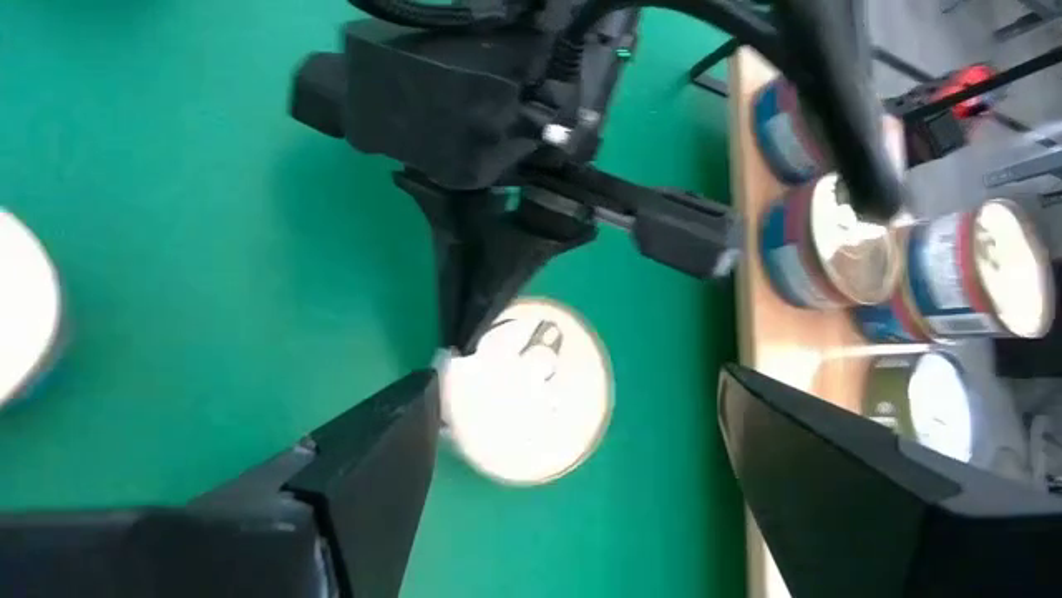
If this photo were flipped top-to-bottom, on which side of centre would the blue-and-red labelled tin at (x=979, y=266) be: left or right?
right
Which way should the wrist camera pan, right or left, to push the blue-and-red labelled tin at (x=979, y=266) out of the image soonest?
left
